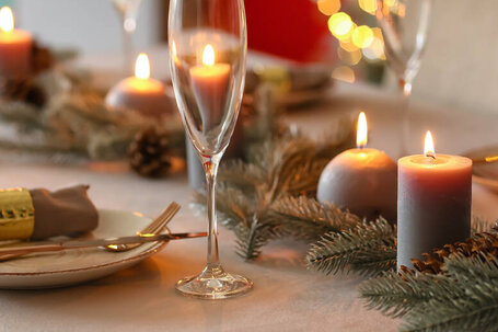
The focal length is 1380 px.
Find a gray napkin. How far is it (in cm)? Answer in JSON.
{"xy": [62, 212], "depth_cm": 106.1}
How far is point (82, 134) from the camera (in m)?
1.372
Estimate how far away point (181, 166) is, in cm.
134.9
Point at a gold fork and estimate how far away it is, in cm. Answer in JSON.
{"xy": [149, 228], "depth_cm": 105.2}
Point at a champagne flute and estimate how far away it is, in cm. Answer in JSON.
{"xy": [208, 88], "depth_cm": 96.2}
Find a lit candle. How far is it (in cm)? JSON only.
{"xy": [431, 202], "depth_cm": 94.8}
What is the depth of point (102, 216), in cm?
110.3
